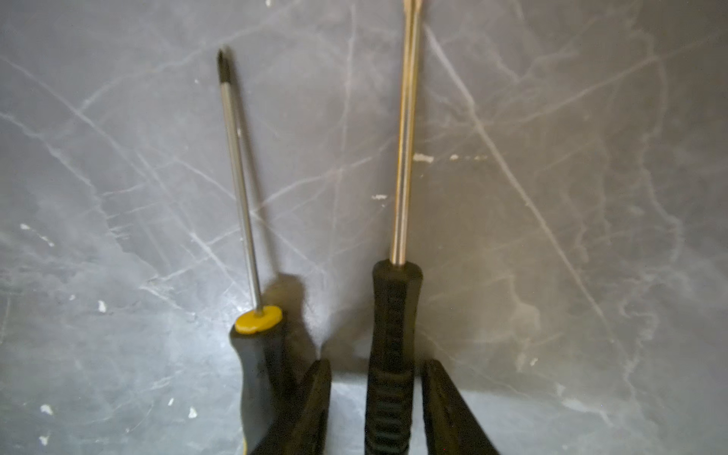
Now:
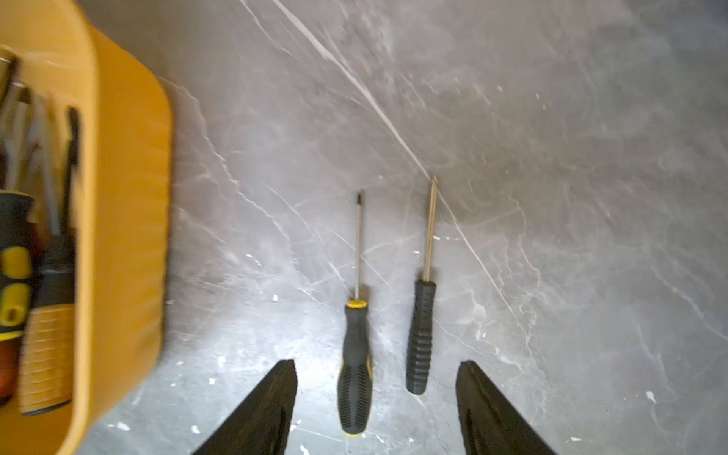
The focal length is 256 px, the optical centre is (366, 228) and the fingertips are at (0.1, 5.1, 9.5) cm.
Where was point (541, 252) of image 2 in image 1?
[695, 176]
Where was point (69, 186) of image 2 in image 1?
out of view
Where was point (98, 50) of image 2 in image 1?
out of view
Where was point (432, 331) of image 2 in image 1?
[414, 368]
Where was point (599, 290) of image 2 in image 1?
out of view
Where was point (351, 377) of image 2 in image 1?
out of view
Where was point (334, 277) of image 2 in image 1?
[206, 262]
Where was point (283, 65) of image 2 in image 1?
out of view
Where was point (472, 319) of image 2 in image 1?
[510, 334]
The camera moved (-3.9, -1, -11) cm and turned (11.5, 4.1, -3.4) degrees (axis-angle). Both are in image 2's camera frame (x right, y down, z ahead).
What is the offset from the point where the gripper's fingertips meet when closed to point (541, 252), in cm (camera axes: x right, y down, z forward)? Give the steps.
In image 1: (695, 176)
Lens distortion: small
Without the rotation = (695, 176) rotated by (-11.5, -4.1, 3.4) degrees = (648, 247)
Shift in x = 648 − 541 = 107 px
Pixels from centre = 648 − 366 = 282 px
Depth = (focal length × move right − pixels from centre × move ahead) ÷ shift = (256 × (-3.9) − 282 × (-11)) ÷ 107 = (-998.4 − (-3102)) ÷ 107 = 2103.6 ÷ 107 = 19.7 cm
Right of the camera = (x − centre x) × depth ÷ focal length = (541 − 366) × 19.7 ÷ 256 = 13.5 cm
Down from the camera = (y − centre y) × depth ÷ focal length = (252 − 228) × 19.7 ÷ 256 = 1.8 cm
From the fingertips = (right, down, depth) − fingertips = (13.5, 1.8, 19.7) − (0.1, 5.1, 9.5) = (13.4, -3.3, 10.2) cm
Would the fingertips close on that exact spot? no
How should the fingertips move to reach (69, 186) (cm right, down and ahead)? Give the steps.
In image 1: out of view, so can't triangulate
Depth ≈ 17.9 cm
Right of the camera ≈ -20.9 cm
Down from the camera ≈ -2.7 cm
From the fingertips = (right, down, depth) − fingertips = (-20.9, -2.7, 17.9) − (0.1, 5.1, 9.5) = (-21.0, -7.8, 8.4) cm
Would the fingertips close on that exact spot? no
